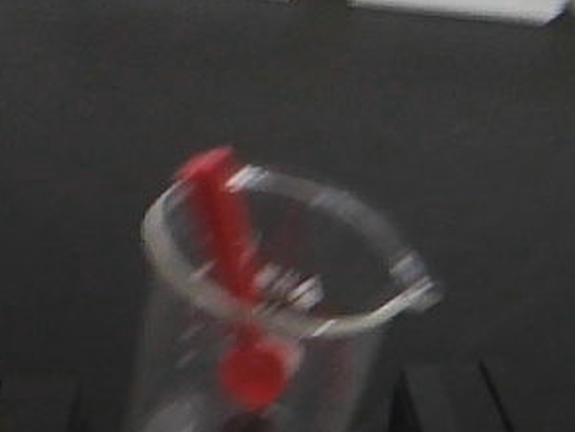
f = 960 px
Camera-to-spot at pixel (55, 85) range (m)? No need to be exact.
0.40
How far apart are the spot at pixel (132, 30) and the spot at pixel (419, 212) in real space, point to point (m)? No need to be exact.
0.17
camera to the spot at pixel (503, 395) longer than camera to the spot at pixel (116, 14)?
no
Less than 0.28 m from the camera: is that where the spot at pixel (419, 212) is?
no
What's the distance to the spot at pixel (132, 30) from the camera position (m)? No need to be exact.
0.45
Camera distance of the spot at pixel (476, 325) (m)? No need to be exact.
0.33
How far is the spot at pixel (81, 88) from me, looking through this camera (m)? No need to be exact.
0.40
